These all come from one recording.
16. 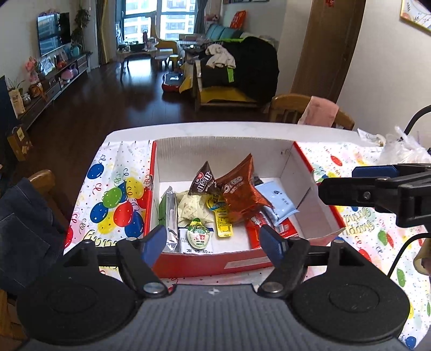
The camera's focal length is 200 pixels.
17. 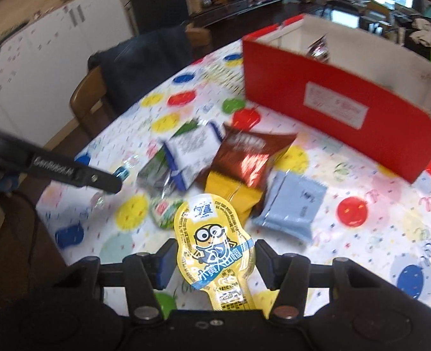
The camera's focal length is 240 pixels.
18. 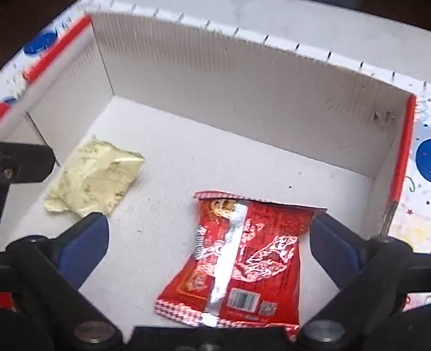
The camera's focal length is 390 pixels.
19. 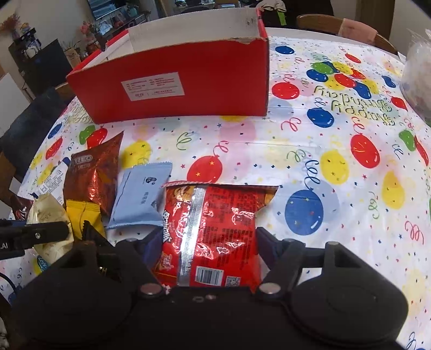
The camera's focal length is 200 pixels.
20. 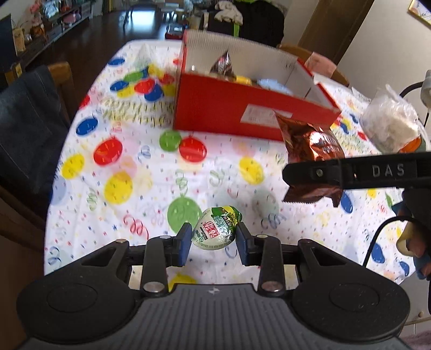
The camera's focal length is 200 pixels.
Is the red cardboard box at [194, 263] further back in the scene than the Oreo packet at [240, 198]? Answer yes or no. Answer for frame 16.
No.
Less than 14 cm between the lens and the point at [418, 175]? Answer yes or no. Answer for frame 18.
No.
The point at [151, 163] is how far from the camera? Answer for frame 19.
Its depth is about 23 cm.
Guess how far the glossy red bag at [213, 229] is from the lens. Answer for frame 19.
Close to 13 cm.
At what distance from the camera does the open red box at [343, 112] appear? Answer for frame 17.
25 cm.
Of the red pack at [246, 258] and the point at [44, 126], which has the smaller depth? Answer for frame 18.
The closer one is the red pack at [246, 258].
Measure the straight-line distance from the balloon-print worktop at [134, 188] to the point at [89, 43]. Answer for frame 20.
About 289 cm apart.
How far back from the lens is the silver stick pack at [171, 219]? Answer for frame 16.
30 cm.
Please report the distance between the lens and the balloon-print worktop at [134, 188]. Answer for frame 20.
24 cm from the camera.
